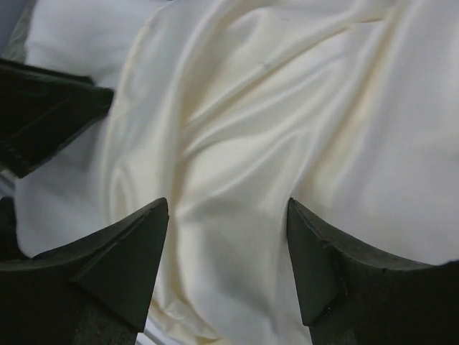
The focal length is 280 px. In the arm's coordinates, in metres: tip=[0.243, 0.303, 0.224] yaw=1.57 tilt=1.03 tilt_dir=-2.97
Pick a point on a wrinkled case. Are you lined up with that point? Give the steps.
Wrinkled case: at (272, 122)
Spot straight below the gripper: (234, 206)
Gap right in the image ≈ 0.023 m
Gap up in the image ≈ 0.049 m
Image right, in the arm's axes = (cos(yaw), sin(yaw)) = (cos(1.57), sin(1.57)) = (0.001, 1.000)
Image up, in the arm's axes = (-sin(yaw), cos(yaw)) = (-1.000, 0.001)
Move = gap right × image right + gap up × image up = 0.023 × (0.001, 1.000) + 0.049 × (-1.000, 0.001) = (-0.049, 0.023) m
New position = tip + move = (0.243, 0.303) + (-0.049, 0.023) = (0.194, 0.326) m
Length of the move = √((-0.049)² + 0.023²) = 0.054 m
Lined up (within 0.02 m)? 0.054 ≥ 0.02, so no
